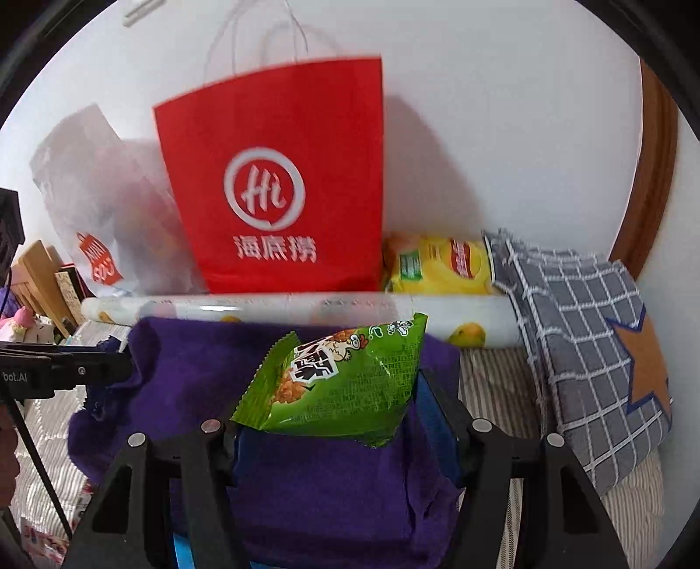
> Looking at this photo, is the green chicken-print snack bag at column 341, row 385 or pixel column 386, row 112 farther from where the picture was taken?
It would be pixel column 386, row 112.
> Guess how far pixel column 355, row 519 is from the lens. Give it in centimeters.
14.8 centimeters.
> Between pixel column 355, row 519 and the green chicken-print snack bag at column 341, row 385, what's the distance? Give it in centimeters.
I'd say 14.1 centimeters.
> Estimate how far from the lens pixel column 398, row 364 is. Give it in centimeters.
That's 10.0 centimeters.
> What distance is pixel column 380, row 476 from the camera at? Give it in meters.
Close to 0.174 meters.
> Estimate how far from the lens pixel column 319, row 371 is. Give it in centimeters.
It's roughly 8.9 centimeters from the lens.
